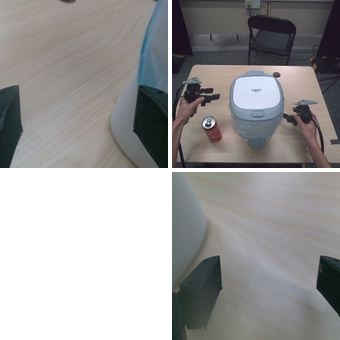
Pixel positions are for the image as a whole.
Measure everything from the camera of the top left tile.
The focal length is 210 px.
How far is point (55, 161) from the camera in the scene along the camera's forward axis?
22.7cm

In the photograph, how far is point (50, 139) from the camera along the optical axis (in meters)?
0.242

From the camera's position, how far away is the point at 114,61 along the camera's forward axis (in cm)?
38.0

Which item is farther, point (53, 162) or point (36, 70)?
point (36, 70)

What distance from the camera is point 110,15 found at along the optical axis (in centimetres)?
49.1

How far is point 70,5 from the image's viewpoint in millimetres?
467

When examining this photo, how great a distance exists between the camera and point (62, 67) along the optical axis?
32.9 centimetres

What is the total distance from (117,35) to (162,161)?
382 millimetres

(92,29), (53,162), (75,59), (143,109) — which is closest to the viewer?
(143,109)

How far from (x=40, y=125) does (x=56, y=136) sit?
0.024m

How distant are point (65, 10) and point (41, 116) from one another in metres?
0.272

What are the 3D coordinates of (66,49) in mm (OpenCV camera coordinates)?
(-31, -60, 362)

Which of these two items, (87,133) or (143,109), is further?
(87,133)

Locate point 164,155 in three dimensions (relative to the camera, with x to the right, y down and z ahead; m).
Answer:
(0.030, 0.027, 0.083)

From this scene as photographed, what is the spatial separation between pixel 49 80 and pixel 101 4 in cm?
29.6

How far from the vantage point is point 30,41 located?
13.62 inches

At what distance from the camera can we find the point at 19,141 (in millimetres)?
228

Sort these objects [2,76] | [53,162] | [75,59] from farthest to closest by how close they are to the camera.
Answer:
1. [75,59]
2. [2,76]
3. [53,162]

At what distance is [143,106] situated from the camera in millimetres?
99

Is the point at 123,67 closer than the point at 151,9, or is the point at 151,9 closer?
the point at 123,67

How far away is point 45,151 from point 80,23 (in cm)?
28.2

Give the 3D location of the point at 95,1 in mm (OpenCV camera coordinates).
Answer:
(26, -197, 514)

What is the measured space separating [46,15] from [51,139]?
0.266m
